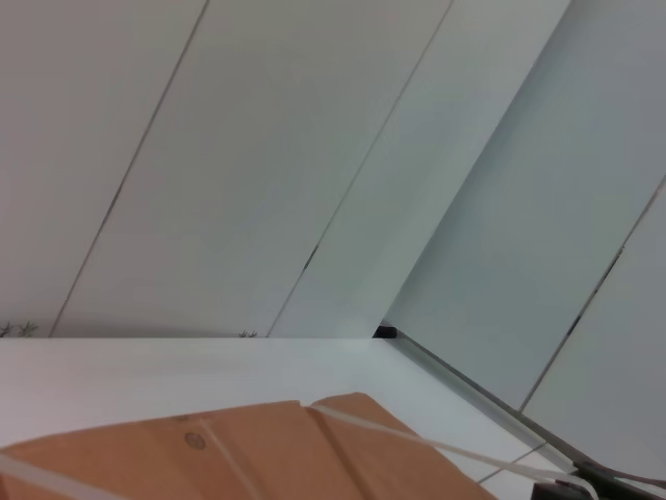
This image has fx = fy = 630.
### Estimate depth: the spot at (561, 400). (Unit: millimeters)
Looks like 923 millimeters.

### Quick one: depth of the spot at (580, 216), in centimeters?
Approximately 94.2 centimeters.

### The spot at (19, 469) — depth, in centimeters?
About 39.9 centimeters from the camera.

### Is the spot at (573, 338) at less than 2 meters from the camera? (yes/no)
yes

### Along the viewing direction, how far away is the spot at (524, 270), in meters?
The depth is 0.986 meters.

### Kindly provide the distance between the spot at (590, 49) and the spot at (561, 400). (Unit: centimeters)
Looks like 52.8 centimeters.

